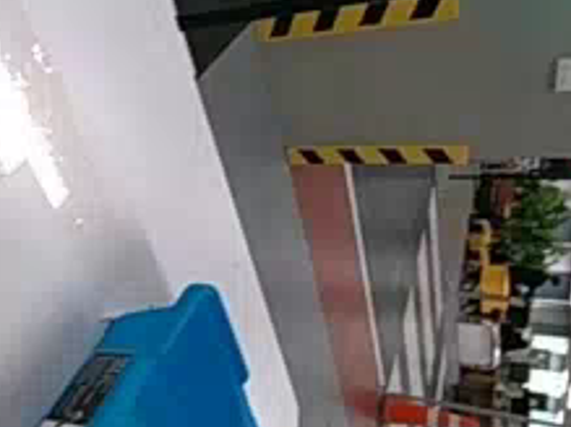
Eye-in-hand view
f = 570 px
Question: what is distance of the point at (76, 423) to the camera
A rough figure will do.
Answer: I'd say 299 millimeters.

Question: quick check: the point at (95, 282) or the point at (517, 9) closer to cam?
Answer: The nearer one is the point at (95, 282).

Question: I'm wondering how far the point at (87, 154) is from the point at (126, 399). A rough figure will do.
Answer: Close to 171 millimeters.

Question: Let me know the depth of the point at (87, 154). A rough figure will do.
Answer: Approximately 382 millimeters.

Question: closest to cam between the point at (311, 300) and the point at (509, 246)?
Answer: The nearer one is the point at (311, 300).

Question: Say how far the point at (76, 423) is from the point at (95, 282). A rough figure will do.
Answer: Around 114 millimeters.

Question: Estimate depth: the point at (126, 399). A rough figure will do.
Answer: I'd estimate 312 millimeters.

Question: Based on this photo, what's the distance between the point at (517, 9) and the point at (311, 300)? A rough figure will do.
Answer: I'd say 1791 millimeters.

